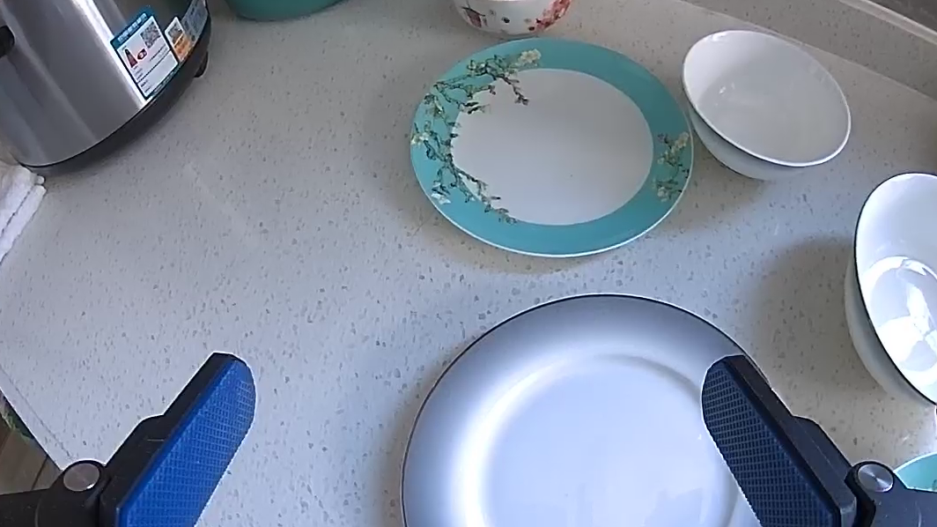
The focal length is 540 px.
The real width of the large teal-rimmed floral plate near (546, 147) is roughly 0.182 meters.
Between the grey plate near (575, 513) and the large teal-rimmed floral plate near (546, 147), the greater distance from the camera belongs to the large teal-rimmed floral plate.
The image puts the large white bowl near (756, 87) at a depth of 0.339 meters.
